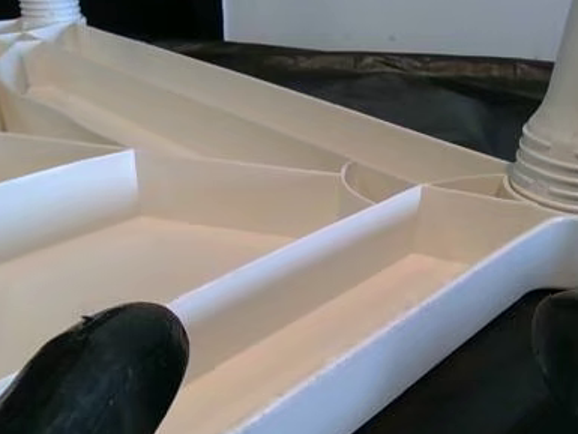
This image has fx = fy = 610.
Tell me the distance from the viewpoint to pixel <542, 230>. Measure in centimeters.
The depth is 20.4 cm.
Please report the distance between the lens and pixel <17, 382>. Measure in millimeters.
The camera is 70 mm from pixel <17, 382>.
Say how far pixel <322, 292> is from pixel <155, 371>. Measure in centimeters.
I get 11.5 cm.
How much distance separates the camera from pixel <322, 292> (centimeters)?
19.6 cm from the camera.
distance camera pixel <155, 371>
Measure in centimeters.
It's roughly 8.5 cm from the lens.
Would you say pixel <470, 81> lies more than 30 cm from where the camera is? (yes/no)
Yes.
